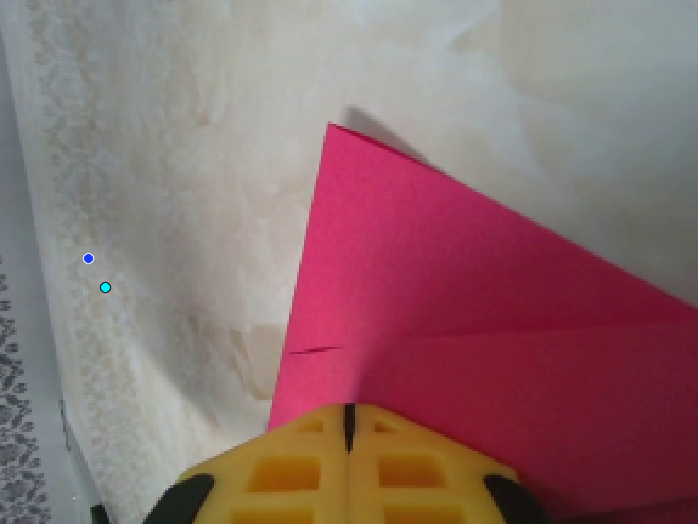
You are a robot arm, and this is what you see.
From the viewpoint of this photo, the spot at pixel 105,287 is 27.1 cm away.
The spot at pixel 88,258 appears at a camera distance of 29.6 cm.
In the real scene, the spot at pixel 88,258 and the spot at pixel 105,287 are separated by 4.0 cm, point to point.
